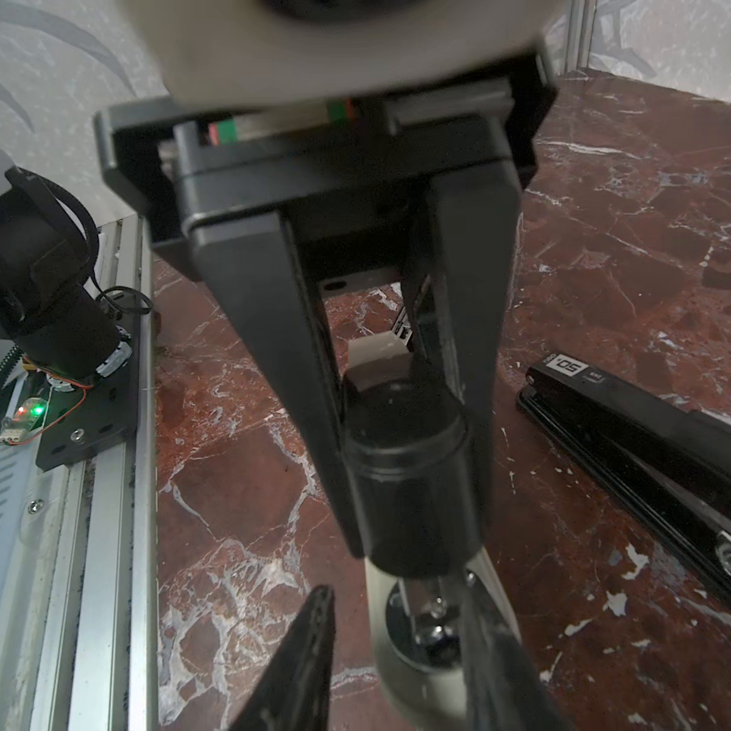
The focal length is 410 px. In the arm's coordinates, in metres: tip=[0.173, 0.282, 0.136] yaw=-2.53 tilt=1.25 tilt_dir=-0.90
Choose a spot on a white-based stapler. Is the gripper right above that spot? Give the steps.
White-based stapler: at (421, 647)
Where the gripper would land: (391, 611)
Gap right in the picture ≈ 0.007 m
Gap up in the picture ≈ -0.007 m
Picture right, in the arm's axes = (cos(yaw), sin(yaw)) = (cos(-2.53), sin(-2.53)) = (-0.819, -0.574)
Picture up, in the arm's axes = (-sin(yaw), cos(yaw)) = (0.574, -0.819)
Move = gap right × picture right + gap up × picture up = 0.007 × (-0.819, -0.574) + (-0.007) × (0.574, -0.819) = (-0.010, 0.002) m
Target = tip + move = (0.173, 0.282) + (-0.010, 0.002) = (0.163, 0.284) m
Distance to move = √((-0.010)² + 0.002²) = 0.010 m
Lined up (within 0.02 m)? 0.010 < 0.02, so yes
